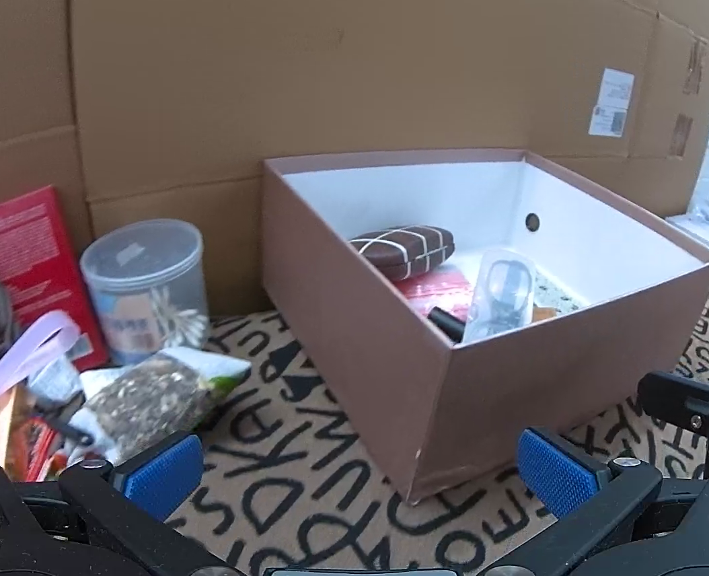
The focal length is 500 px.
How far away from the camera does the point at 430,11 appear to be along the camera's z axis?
1.297ft

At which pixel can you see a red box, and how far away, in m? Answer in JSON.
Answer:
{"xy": [19, 267], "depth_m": 0.296}

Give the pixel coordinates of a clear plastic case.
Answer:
(500,294)

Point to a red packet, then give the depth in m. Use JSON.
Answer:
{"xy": [436, 287], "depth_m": 0.418}

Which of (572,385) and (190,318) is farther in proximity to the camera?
(190,318)

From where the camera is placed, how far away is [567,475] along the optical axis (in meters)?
0.105

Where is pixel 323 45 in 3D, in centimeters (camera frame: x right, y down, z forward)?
(-2.6, -19.6, 37.3)

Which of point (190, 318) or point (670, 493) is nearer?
point (670, 493)

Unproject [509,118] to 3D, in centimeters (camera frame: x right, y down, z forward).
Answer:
(16.3, -18.2, 49.6)

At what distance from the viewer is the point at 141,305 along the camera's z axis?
1.051 ft

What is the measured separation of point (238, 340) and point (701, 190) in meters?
0.980

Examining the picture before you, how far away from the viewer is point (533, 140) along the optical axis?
529 mm

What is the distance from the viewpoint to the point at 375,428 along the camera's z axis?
28.6cm

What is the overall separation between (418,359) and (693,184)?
0.870 metres

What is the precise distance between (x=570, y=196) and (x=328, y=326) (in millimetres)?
308

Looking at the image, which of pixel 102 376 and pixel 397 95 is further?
pixel 397 95

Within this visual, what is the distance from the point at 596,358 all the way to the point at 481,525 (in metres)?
0.122

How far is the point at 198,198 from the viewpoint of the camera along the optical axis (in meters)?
0.393

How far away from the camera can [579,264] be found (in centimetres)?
48.3

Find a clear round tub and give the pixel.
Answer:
[144, 287]

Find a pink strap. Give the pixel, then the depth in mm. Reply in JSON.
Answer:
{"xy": [26, 361], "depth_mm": 246}

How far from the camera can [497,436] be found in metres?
0.271
